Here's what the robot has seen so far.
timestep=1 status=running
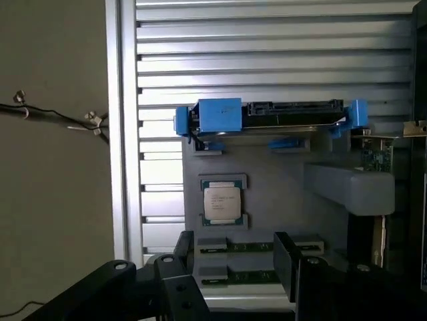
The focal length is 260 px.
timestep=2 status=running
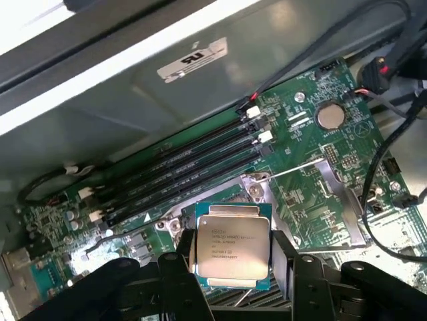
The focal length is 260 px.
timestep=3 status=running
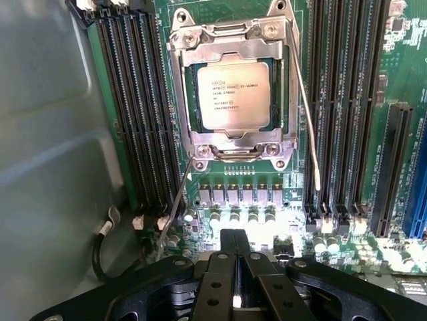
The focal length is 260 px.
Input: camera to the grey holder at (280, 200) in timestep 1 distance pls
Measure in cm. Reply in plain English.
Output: Its depth is about 30.8 cm.
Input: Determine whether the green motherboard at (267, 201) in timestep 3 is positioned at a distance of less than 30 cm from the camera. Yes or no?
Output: yes
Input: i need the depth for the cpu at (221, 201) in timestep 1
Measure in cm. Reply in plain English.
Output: I'd estimate 29.5 cm.
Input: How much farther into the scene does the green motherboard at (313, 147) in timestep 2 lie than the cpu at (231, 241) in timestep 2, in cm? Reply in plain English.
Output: By about 7.2 cm.
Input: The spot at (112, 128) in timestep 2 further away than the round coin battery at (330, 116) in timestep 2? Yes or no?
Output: no
